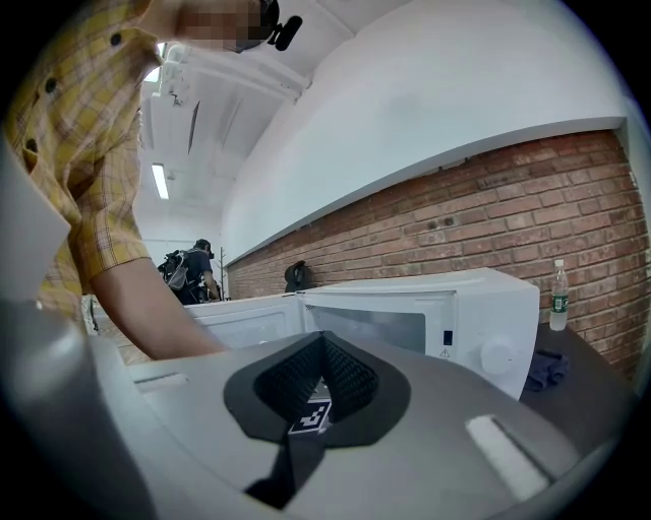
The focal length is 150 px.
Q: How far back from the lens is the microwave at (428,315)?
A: Approximately 18.8 cm.
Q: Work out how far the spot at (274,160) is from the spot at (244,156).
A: Approximately 146.3 cm.
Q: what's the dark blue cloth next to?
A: the white microwave and the bottle
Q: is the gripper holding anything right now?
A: no, nothing that can be seen
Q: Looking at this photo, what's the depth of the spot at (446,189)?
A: Approximately 53.3 cm.
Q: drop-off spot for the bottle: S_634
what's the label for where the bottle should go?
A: S_634
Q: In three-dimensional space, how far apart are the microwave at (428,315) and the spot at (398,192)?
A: Approximately 68.2 cm.
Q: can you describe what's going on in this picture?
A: a person in a yellow plaid shirt is reaching an arm down behind the gripper, near a white microwave with its door open. there's a brick wall along the back with a white wall above it, and a clear bottle and a dark cloth sit off to the right. someone in dark clothes is further back in the room.
